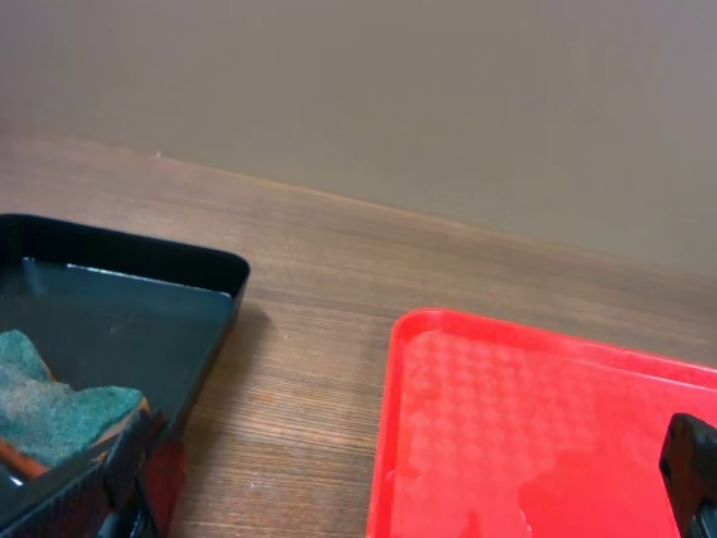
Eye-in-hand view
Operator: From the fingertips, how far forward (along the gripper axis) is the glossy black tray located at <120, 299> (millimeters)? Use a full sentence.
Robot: The forward distance from the fingertips along the tool axis to the glossy black tray located at <120, 299> is 227 mm.
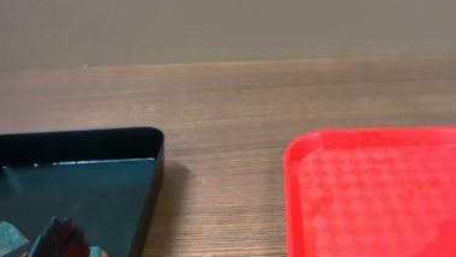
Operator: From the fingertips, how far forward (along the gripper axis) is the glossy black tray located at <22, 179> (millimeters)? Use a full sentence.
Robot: The forward distance from the fingertips along the tool axis to the glossy black tray located at <22, 179> is 227 mm.
